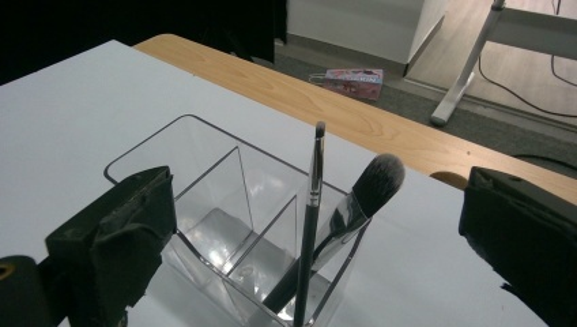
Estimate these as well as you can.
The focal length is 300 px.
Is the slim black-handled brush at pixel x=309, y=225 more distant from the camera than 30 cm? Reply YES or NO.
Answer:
NO
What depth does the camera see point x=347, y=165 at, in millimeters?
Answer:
I'd estimate 293 mm.
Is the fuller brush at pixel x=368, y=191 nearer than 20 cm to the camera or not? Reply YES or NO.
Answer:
YES
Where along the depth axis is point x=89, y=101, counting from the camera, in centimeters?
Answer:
Roughly 37 cm.
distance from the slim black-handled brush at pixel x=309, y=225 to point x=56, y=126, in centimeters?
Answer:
Somewhere around 35 cm.
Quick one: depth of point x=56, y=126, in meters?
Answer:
About 0.34 m.
